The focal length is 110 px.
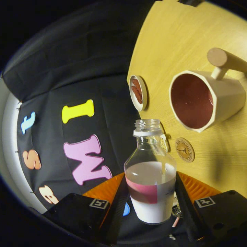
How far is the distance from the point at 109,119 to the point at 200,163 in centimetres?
66.5

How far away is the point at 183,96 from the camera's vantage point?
144mm

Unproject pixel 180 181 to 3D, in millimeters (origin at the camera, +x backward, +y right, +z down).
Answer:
(-99, 59, 77)

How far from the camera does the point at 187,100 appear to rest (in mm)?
145

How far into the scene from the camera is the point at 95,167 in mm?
673

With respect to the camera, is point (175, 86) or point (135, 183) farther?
point (175, 86)

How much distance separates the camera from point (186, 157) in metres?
0.28

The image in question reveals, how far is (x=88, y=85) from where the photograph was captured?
0.97 metres

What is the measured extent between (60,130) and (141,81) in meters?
0.73

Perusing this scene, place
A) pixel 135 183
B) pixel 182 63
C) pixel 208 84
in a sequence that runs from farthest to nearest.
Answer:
pixel 182 63 > pixel 135 183 > pixel 208 84

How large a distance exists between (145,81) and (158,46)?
20.6 centimetres

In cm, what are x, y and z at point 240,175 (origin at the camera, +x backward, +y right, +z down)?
(-10.0, 21.4, 11.8)

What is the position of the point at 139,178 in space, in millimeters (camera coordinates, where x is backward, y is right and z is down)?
(-100, 13, 63)

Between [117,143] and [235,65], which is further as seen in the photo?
[117,143]

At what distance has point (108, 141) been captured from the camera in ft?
2.42

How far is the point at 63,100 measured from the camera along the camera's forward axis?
918 millimetres

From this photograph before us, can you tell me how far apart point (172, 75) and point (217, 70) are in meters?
0.22

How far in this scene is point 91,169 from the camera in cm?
66.8

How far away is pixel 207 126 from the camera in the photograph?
91 mm

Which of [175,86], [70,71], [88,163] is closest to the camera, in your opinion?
[175,86]

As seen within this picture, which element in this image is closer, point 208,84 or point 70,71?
point 208,84

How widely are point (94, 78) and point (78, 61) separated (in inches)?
10.46

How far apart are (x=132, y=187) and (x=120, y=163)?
1.986 ft
